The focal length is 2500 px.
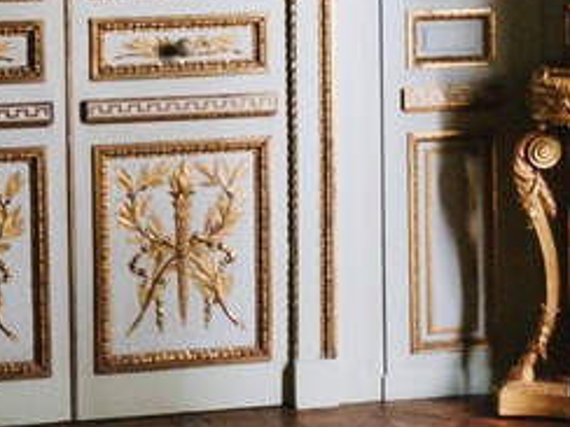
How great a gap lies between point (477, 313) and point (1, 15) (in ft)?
4.68

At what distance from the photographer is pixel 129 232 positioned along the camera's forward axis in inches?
239

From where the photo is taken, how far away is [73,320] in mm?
6030

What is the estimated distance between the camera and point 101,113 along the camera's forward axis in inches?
236

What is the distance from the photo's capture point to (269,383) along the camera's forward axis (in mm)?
6207

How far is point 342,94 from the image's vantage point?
619 centimetres

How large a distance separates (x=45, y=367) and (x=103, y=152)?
1.75 feet

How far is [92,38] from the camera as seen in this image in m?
5.98

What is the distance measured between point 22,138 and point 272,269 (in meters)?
0.71

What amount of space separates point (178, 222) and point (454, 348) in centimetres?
79

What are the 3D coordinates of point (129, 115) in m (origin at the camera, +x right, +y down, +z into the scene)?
(-0.37, -0.24, 6.02)

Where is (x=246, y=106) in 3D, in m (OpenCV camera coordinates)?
(-0.09, -0.26, 6.11)

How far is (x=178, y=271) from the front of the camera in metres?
6.11

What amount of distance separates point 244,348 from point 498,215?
2.40 ft

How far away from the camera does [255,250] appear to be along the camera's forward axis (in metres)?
6.17

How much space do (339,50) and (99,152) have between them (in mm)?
655

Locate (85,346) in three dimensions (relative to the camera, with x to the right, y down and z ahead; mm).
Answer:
(-480, 320, 6041)

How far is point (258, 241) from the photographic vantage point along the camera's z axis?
617 centimetres
